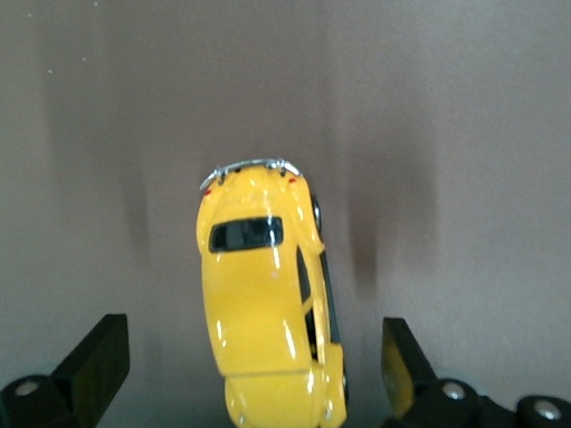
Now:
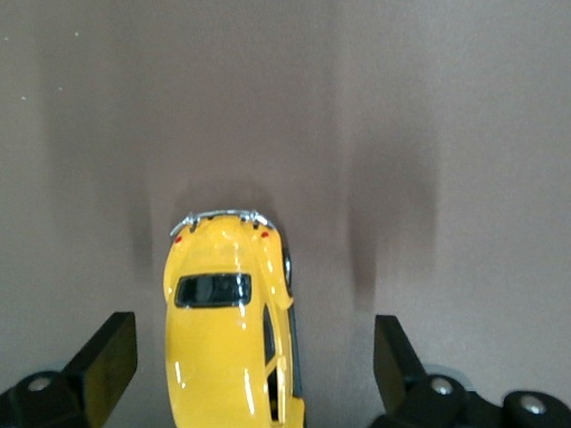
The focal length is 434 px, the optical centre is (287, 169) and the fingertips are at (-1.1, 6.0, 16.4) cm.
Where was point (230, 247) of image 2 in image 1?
[259, 194]
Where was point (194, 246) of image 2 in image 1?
[224, 196]
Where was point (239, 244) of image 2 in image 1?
[268, 190]
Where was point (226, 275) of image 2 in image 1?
[257, 219]
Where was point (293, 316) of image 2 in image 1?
[325, 263]
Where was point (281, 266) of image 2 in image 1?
[310, 212]
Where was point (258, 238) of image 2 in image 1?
[286, 184]
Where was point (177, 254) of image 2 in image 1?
[207, 206]
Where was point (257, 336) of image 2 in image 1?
[292, 275]
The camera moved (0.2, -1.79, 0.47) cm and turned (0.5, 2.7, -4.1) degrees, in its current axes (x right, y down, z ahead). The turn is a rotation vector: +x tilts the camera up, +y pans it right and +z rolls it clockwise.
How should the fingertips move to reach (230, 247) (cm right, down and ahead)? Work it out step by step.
Same point in image 1: (259, 194)
Lens distortion: small
With the camera's turn undone = (259, 194) rotated by (-0.5, -2.7, 4.1) degrees = (237, 195)
Shift in y = 195 - 247 = -52 px
Pixels from centre = 195 - 169 = 26 px
Depth = (focal length · move down - pixels from centre · move ahead) / shift = (434 · (-1.79) - 26 · 0.47) / (-52) = (-776.86 - 12.22) / (-52) = -789.08 / (-52) = 15.2 cm
Right of the camera = (x - centre x) · depth / focal length = (230 - 287) · 15.2 / 434 = -2.0 cm
Down from the camera = (y - centre y) · depth / focal length = (247 - 169) · 15.2 / 434 = 2.7 cm
Offset = (right, down, depth) - fingertips = (-2.0, 2.7, 15.2) - (-1.1, 6.0, 16.4) = (-0.9, -3.3, -1.2) cm
If I closed now, would that point be between the fingertips? no
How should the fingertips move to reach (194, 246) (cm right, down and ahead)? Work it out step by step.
Same point in image 1: (224, 196)
Lens distortion: small
With the camera's turn undone = (224, 196) rotated by (-0.5, -2.7, 4.1) degrees = (201, 195)
Shift in y = 195 - 246 = -51 px
Pixels from centre = 195 - 169 = 26 px
Depth = (focal length · move down - pixels from centre · move ahead) / shift = (434 · (-1.79) - 26 · 0.47) / (-51) = (-776.86 - 12.22) / (-51) = -789.08 / (-51) = 15.5 cm
Right of the camera = (x - centre x) · depth / focal length = (194 - 287) · 15.5 / 434 = -3.3 cm
Down from the camera = (y - centre y) · depth / focal length = (246 - 169) · 15.5 / 434 = 2.8 cm
Offset = (right, down, depth) - fingertips = (-3.3, 2.8, 15.5) - (-1.1, 6.0, 16.4) = (-2.2, -3.2, -0.9) cm
If I closed now, would that point be between the fingertips? no
